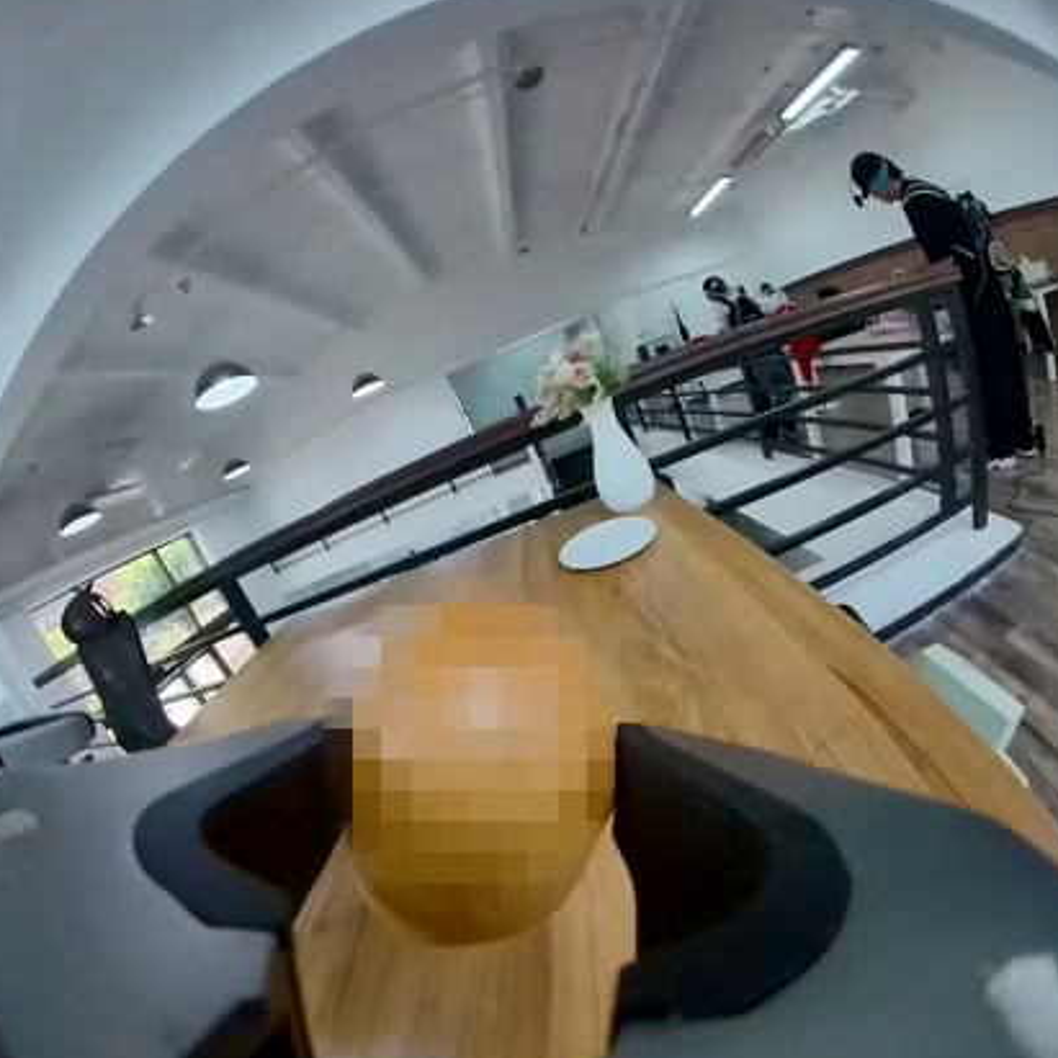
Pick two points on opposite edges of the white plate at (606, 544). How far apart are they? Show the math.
Physical size ≈ 15.4 cm
Opposite edges: (558, 559), (654, 528)
Size in pixels = √((654 − 558)² + (559 − 528)²) = 101 px
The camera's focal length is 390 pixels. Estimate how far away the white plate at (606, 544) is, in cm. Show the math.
Depth = focal length × physical size ÷ size in pixels = 390 × 15.4 ÷ 101 = 59.5 cm
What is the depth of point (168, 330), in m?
3.41
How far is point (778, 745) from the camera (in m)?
0.20
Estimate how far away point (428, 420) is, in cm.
681.3
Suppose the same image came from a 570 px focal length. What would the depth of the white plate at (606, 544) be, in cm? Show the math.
Depth = focal length × physical size ÷ size in pixels = 570 × 15.4 ÷ 101 = 86.9 cm
